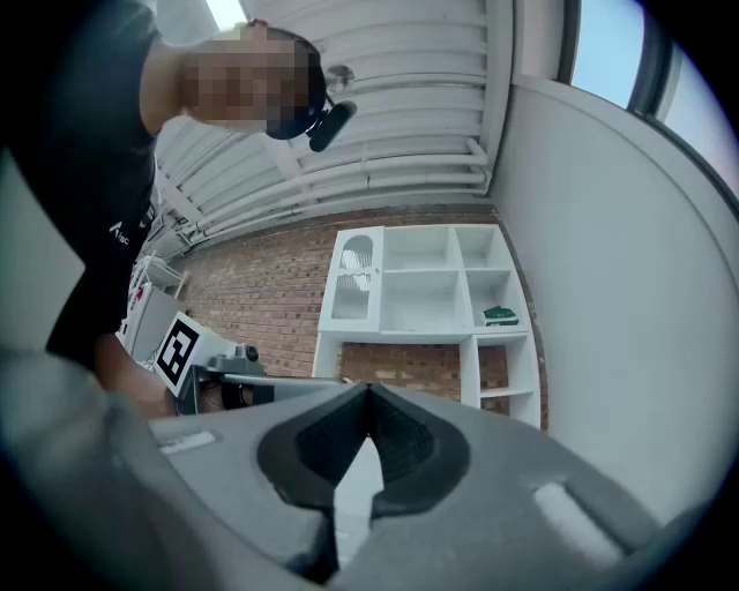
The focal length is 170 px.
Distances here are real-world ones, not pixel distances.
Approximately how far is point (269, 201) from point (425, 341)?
2100 millimetres

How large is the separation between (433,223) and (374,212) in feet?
1.97

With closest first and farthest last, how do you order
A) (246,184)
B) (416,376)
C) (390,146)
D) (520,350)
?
1. (520,350)
2. (416,376)
3. (390,146)
4. (246,184)

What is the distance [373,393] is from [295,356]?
1.23m

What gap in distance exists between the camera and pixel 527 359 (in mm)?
612

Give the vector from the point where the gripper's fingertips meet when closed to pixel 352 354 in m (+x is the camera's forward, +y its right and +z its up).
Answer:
(0.968, -0.104, -0.340)

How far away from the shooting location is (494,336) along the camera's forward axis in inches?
26.40

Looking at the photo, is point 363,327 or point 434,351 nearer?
point 363,327

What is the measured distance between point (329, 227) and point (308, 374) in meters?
1.36

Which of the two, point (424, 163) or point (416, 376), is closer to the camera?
point (416, 376)

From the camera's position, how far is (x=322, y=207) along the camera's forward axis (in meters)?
1.69

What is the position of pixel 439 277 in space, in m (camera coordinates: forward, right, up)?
(0.927, 0.383, 0.088)

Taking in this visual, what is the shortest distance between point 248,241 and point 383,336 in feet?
6.99

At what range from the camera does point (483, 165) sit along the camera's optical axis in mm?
1130

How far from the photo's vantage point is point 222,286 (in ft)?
5.41

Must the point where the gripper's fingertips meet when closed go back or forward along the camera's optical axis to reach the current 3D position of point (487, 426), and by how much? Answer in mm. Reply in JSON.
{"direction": "back", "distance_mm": 59}

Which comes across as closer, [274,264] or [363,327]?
[363,327]

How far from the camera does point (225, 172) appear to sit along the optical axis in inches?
63.46

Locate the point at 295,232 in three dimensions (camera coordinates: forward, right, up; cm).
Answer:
(178.0, -82.7, 67.2)

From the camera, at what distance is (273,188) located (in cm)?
148.7

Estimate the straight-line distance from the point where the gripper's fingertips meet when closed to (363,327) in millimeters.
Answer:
699

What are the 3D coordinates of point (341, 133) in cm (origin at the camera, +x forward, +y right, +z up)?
(136.4, -28.7, 159.4)

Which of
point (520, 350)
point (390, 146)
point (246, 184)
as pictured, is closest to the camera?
point (520, 350)

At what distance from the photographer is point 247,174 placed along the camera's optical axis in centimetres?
168.5

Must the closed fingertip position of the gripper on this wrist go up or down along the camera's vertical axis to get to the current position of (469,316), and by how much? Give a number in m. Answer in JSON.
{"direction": "down", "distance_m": 0.055}

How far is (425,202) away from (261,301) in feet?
6.13

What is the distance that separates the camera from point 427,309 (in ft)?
3.41
